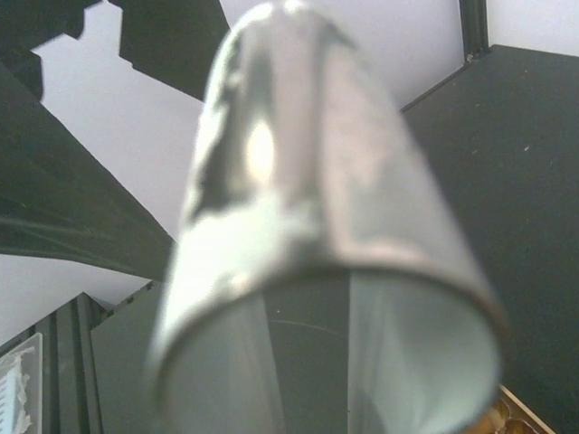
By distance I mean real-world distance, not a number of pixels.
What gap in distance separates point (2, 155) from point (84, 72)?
39.1 centimetres

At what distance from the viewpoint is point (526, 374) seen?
266mm

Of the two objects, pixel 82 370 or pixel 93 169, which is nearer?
pixel 93 169

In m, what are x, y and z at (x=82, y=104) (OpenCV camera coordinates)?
(-0.226, -0.124, 0.444)

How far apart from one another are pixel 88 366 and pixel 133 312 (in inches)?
2.82

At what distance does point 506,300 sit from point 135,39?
315 millimetres

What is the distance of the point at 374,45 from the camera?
0.57 meters

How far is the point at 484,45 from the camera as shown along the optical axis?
63.0cm

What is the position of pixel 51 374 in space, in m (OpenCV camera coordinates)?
(-0.265, 0.177, 0.452)

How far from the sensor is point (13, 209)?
0.349 ft

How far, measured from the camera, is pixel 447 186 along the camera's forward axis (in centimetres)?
42.6

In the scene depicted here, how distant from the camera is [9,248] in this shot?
11.3cm

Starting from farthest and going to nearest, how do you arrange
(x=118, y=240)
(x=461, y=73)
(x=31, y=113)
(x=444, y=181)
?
1. (x=461, y=73)
2. (x=444, y=181)
3. (x=118, y=240)
4. (x=31, y=113)

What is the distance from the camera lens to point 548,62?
0.52 meters

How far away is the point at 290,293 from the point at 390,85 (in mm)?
392

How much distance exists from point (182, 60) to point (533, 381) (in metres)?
0.30

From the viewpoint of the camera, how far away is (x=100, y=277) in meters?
0.55

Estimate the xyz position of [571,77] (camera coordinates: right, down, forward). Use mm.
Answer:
(364, -181, 478)

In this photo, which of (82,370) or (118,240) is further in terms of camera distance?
(82,370)

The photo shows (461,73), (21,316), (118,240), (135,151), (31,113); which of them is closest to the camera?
(31,113)

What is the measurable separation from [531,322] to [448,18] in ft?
1.69

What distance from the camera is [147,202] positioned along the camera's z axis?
20.85 inches
